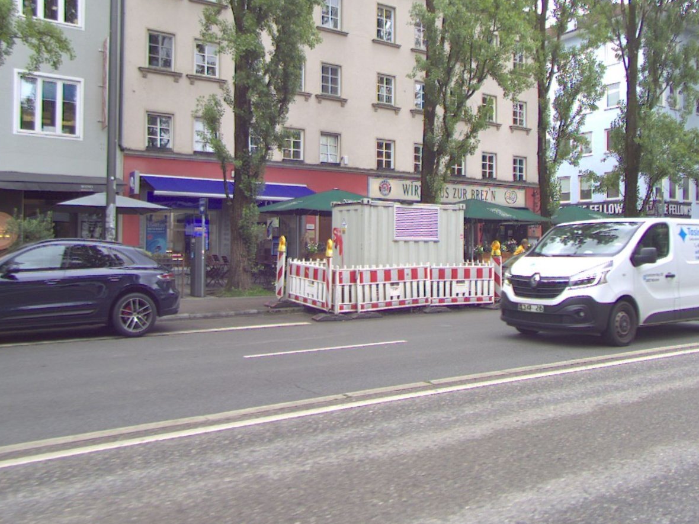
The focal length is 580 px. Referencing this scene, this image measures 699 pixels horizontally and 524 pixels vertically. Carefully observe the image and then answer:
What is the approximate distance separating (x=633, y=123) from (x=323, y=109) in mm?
15473

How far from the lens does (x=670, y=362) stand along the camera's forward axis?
6902 mm

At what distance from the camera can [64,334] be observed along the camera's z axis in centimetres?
943

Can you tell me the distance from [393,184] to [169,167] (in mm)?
10937

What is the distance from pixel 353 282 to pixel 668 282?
5.84 metres

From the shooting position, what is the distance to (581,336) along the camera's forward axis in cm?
957

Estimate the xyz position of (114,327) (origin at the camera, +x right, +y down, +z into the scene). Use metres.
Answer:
(-4.02, 1.07, 9.74)

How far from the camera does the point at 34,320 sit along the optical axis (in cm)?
890

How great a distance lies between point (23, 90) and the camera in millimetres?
18844

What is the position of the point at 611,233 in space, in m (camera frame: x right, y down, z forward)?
(4.91, -0.53, 11.45)

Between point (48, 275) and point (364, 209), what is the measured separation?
22.4 ft

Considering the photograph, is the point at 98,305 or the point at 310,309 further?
the point at 310,309

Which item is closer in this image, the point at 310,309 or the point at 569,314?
the point at 569,314

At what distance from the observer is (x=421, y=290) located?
1413cm

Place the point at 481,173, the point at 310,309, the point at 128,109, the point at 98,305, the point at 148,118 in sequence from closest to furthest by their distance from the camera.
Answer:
the point at 98,305, the point at 310,309, the point at 128,109, the point at 148,118, the point at 481,173

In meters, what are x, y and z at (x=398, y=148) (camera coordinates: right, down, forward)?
(2.31, -5.23, 28.01)

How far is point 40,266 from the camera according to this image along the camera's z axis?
1023 cm

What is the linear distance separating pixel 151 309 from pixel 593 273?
7.20m

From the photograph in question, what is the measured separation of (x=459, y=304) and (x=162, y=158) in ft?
41.7

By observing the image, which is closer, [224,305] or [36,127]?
[224,305]

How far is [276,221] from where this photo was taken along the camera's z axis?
87.6 feet

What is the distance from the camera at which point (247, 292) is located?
15.8 metres

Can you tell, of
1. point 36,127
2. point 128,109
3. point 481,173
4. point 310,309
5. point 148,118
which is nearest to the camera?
point 310,309
